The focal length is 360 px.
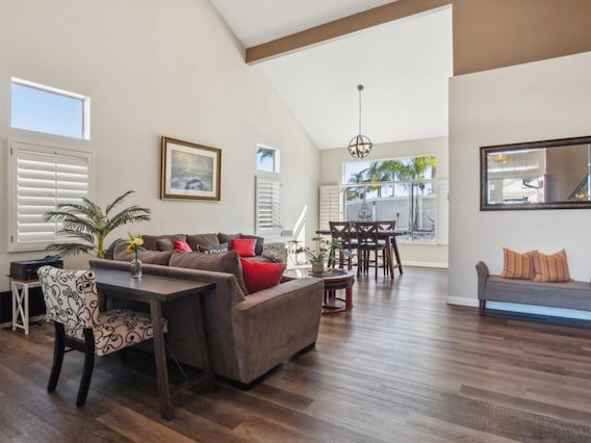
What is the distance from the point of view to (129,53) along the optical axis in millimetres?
4869

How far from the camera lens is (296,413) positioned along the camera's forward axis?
7.00 feet

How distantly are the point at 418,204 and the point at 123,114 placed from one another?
21.0 feet

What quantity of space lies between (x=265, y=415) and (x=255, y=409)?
0.10 meters

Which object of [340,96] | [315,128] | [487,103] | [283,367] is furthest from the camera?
[315,128]

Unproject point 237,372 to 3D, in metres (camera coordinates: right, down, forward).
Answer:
(-0.39, 1.02, 2.39)

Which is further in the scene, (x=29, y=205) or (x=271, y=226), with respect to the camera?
(x=271, y=226)

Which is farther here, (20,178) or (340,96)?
(340,96)

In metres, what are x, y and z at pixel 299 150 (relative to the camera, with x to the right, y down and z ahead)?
(0.08, -1.73, 8.68)

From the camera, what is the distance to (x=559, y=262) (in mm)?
4114

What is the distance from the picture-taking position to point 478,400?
2.27 metres

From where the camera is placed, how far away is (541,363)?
287cm

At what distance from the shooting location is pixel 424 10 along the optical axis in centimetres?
515

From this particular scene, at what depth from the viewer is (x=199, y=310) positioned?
7.82 ft

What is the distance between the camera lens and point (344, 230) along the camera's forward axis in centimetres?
715

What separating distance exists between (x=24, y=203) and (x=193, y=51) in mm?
3473

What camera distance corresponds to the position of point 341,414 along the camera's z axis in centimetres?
213

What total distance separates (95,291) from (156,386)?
0.84m

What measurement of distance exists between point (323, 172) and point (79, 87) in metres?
6.29

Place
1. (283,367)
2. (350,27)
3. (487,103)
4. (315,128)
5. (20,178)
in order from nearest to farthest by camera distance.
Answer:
(283,367) → (20,178) → (487,103) → (350,27) → (315,128)

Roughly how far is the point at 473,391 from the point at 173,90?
5.41 metres

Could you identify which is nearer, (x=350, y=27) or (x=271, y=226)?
(x=350, y=27)

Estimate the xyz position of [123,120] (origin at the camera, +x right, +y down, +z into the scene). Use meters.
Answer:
(-2.34, -1.38, 4.83)
